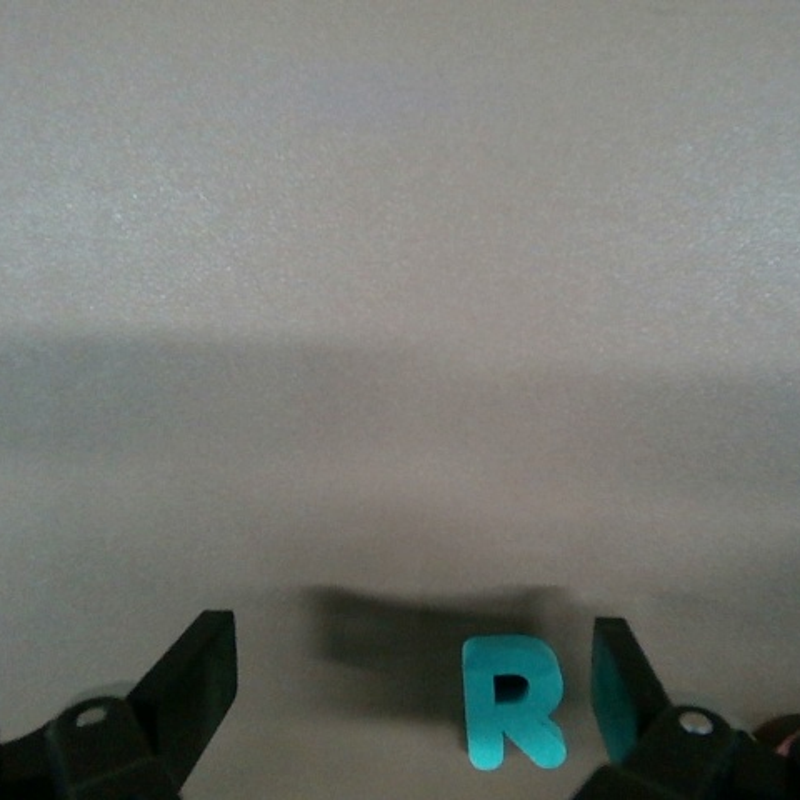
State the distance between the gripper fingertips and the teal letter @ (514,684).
Approximately 27 millimeters
